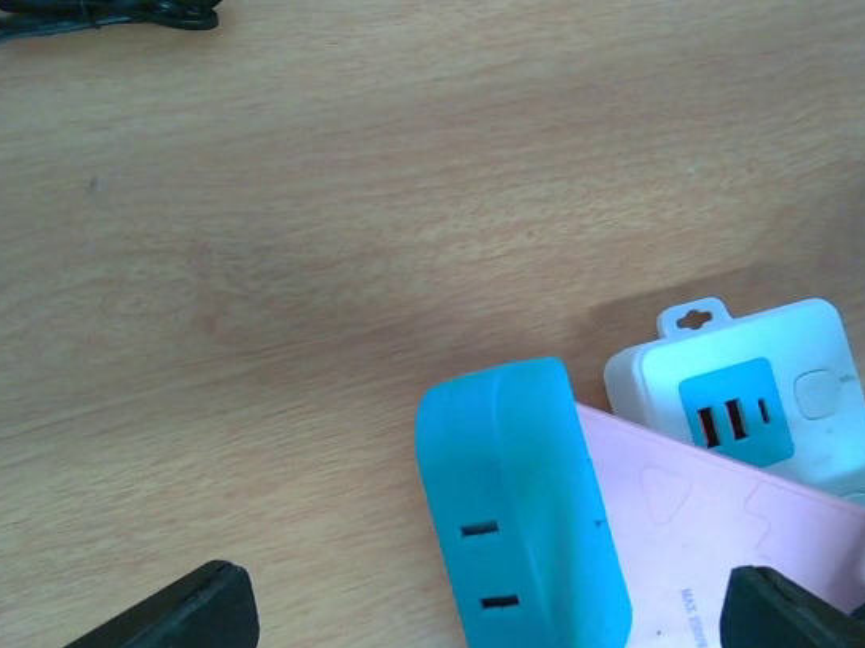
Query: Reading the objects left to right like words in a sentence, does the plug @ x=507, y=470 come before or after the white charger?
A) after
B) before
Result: B
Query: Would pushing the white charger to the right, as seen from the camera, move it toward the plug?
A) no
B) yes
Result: A
